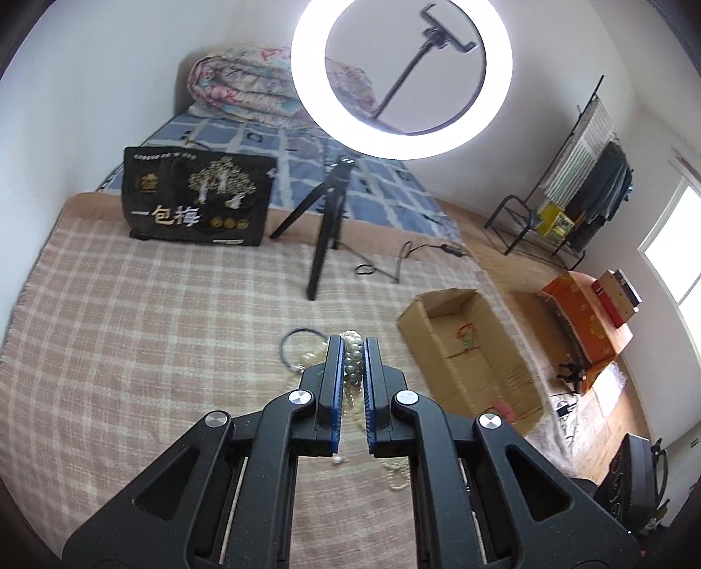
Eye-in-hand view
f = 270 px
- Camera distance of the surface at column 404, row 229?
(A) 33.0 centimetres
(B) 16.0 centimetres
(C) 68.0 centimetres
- C
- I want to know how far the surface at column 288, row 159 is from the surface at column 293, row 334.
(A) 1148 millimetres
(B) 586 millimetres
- B
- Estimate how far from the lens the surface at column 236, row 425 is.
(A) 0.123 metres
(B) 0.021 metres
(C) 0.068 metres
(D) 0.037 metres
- C
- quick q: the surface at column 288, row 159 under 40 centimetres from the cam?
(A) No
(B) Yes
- A
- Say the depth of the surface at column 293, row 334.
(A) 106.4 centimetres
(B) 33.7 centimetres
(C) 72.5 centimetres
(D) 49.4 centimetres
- B
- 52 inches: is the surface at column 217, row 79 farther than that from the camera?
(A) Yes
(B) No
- B
